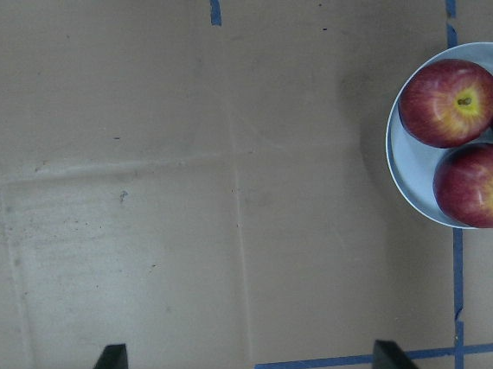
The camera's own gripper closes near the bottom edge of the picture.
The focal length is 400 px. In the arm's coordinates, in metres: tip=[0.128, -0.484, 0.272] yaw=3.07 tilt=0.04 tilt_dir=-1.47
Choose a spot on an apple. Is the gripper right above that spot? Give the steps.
Apple: pixel (445, 101)
Going straight down, the gripper lands at: (233, 247)
Gap right in the image ≈ 0.182 m
Gap up in the image ≈ 0.133 m
Image right, in the arm's axes = (cos(yaw), sin(yaw)) = (cos(3.07), sin(3.07)) = (-0.997, 0.072)
Image up, in the arm's axes = (-sin(yaw), cos(yaw)) = (-0.072, -0.997)
Move = gap right · image right + gap up · image up = 0.182 · (-0.997, 0.072) + 0.133 · (-0.072, -0.997) = (-0.191, -0.119) m
Target = tip + move = (0.128, -0.484) + (-0.191, -0.119) = (-0.063, -0.603) m
Length of the move = √((-0.191)² + (-0.119)²) = 0.225 m
Lined up (within 0.02 m)? 0.225 ≥ 0.02, so no
